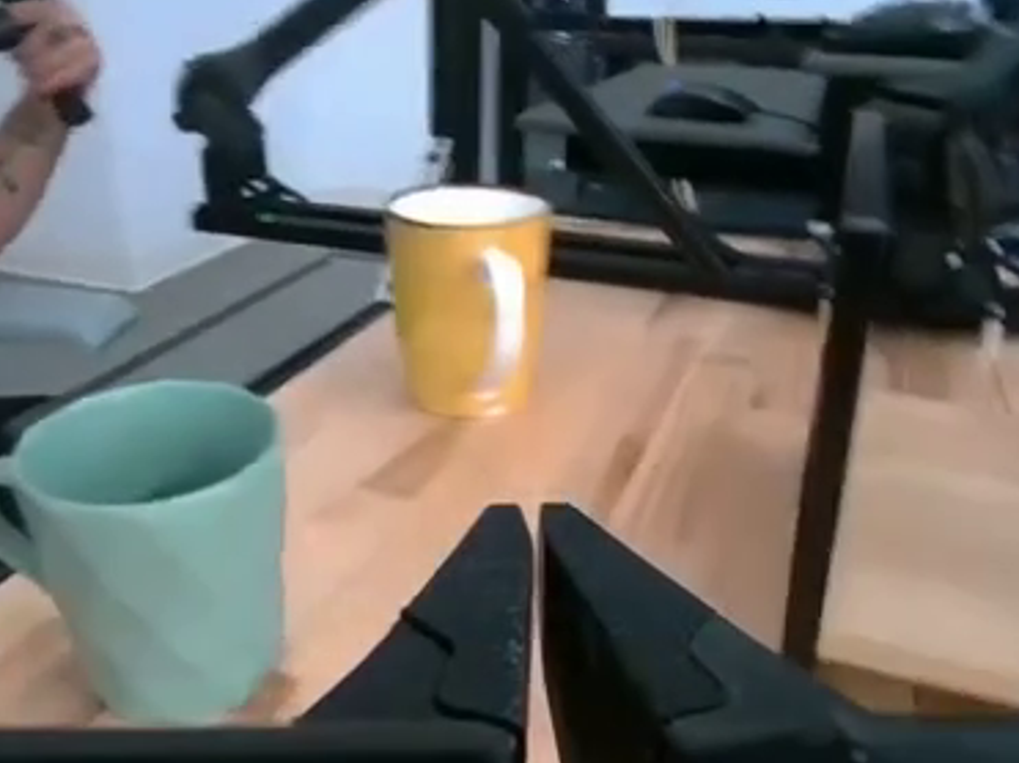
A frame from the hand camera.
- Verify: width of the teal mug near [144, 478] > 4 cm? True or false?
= True
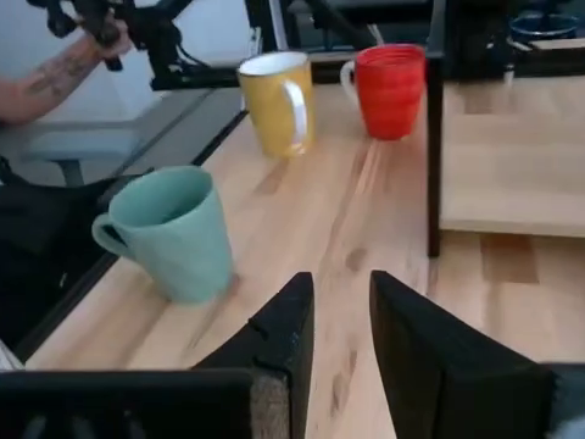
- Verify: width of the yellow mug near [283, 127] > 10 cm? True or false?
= False
